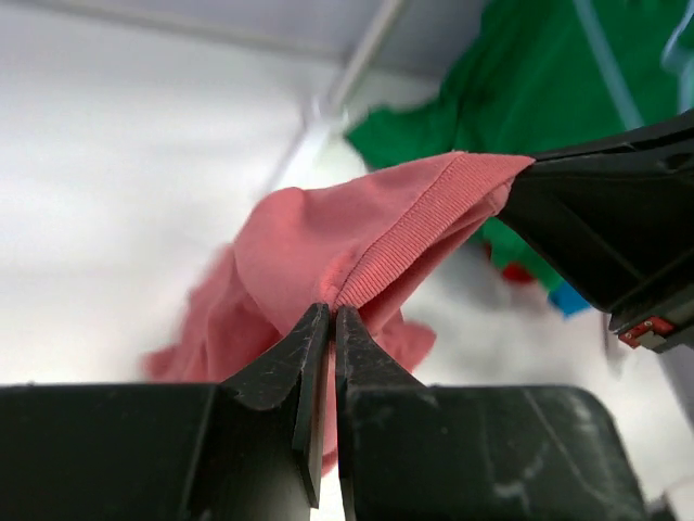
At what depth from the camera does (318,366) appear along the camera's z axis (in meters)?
0.098

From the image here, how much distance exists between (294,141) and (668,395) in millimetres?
680

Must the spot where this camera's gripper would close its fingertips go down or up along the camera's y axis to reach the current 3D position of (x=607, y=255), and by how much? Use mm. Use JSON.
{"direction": "up", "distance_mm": 21}

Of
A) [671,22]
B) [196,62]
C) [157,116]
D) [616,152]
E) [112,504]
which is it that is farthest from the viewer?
[196,62]

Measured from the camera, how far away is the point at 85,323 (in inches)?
14.91

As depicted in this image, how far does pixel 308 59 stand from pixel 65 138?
36.1 cm

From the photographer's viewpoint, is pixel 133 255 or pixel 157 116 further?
pixel 157 116

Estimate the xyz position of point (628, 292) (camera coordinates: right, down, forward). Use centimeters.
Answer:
(10.8, 1.0, 16.3)

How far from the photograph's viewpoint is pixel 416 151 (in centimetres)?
58.7

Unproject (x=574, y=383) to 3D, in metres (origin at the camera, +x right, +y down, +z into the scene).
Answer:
(0.309, 0.161, 0.581)

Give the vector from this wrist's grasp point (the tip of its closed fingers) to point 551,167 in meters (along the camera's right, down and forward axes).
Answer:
(0.084, -0.055, 0.015)

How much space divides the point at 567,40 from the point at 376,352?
513 millimetres

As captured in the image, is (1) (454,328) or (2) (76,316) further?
(1) (454,328)

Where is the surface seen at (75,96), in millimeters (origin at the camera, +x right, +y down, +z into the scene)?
(-307, -190, 468)

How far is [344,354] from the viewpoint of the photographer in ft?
0.317

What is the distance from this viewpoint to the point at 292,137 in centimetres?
56.7

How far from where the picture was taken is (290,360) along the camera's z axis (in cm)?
9.2

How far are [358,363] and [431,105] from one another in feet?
2.173

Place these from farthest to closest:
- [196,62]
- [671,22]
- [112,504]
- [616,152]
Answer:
[196,62] → [671,22] → [616,152] → [112,504]

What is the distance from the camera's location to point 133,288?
40.7cm

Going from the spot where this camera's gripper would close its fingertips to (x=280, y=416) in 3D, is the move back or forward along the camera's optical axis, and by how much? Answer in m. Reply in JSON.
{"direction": "back", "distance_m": 0.095}

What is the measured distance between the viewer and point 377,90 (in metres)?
0.678

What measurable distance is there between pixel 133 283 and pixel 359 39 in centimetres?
51.9

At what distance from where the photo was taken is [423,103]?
693mm

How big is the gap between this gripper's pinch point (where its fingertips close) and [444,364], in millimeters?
394

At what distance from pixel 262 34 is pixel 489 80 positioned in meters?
0.346

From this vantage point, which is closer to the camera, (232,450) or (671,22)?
(232,450)
